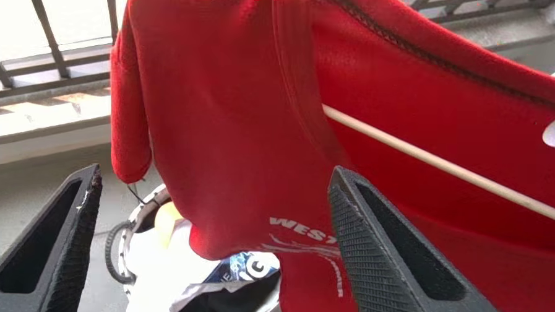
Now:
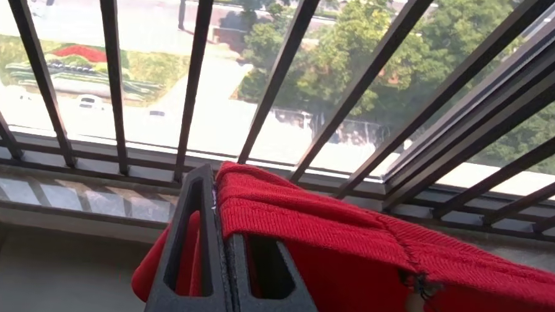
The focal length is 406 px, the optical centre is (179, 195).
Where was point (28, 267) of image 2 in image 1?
out of view
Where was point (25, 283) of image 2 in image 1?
out of view
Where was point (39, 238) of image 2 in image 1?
out of view
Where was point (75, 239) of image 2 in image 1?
out of view
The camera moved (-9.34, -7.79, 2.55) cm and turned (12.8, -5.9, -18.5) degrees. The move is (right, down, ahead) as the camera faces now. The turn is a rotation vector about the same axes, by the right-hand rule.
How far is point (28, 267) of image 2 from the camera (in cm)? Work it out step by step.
In image 1: out of view, so can't triangulate
Estimated depth: about 119.5 cm
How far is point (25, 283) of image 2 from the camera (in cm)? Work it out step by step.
In image 1: out of view, so can't triangulate
Estimated depth: about 117.9 cm
